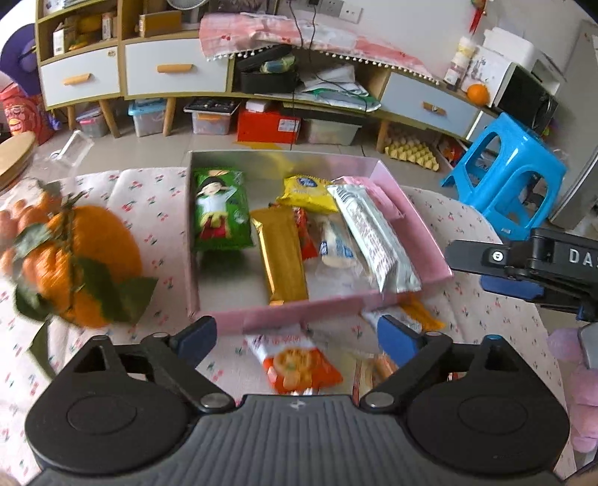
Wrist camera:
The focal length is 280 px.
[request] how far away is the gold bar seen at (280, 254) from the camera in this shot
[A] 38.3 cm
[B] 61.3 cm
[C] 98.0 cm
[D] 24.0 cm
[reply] [D] 24.0 cm
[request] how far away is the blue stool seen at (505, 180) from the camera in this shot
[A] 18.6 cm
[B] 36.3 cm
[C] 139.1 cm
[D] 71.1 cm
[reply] [D] 71.1 cm
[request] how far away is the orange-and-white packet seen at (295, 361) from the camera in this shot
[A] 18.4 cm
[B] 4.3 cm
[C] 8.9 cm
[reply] [A] 18.4 cm
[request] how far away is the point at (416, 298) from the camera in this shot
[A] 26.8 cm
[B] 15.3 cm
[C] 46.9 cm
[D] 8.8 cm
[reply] [A] 26.8 cm
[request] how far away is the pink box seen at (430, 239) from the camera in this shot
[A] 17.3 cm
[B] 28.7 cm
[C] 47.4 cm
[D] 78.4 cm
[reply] [B] 28.7 cm
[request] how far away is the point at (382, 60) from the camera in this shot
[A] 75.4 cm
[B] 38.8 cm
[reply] [A] 75.4 cm
